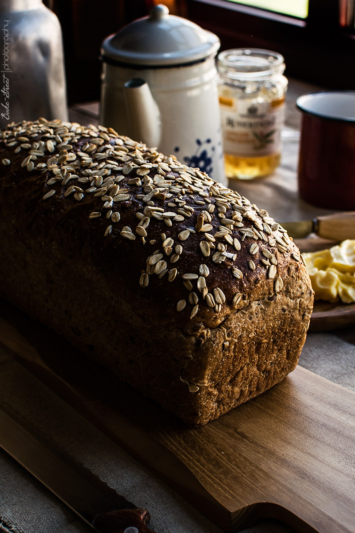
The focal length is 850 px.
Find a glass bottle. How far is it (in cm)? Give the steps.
Location: (251, 111)
Edge pixels: (251, 49), (251, 179)
Size in pixels = 179 - 49 = 130 px
Actual size ≈ 13.9 cm
Distance = focal length * actual size / size in pixels = 850 * 13.9 / 130 = 90.9 cm
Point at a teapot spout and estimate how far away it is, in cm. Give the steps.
Location: (142, 113)
Edge pixels: (132, 77), (151, 146)
Size in pixels = sqrt((151 - 132)^2 + (146 - 77)^2) = 72 px
Actual size ≈ 6.7 cm
Distance = focal length * actual size / size in pixels = 850 * 6.7 / 72 = 79.1 cm
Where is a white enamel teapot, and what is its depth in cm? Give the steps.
Location: (165, 89)
Edge pixels: (133, 21), (223, 183)
Size in pixels = sqrt((223 - 133)^2 + (183 - 21)^2) = 185 px
Actual size ≈ 17.7 cm
Distance = focal length * actual size / size in pixels = 850 * 17.7 / 185 = 81.3 cm
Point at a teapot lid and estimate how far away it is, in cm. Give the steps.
Location: (160, 41)
Edge pixels: (102, 44), (218, 39)
Size in pixels = sqrt((218 - 102)^2 + (44 - 39)^2) = 116 px
Actual size ≈ 11.0 cm
Distance = focal length * actual size / size in pixels = 850 * 11.0 / 116 = 80.6 cm
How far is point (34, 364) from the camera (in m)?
0.690
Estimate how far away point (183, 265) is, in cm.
61.5
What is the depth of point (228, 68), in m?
0.908
